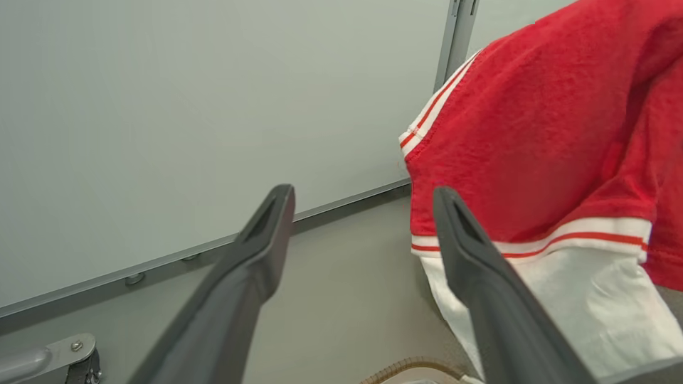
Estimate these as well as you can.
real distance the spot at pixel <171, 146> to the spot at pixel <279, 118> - 17.8 cm
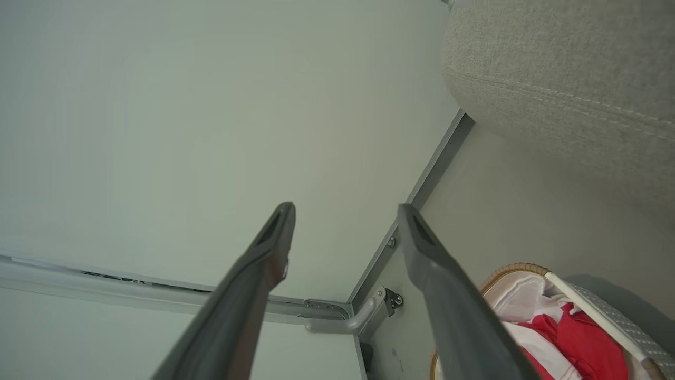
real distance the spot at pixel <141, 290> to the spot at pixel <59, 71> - 55.4 cm
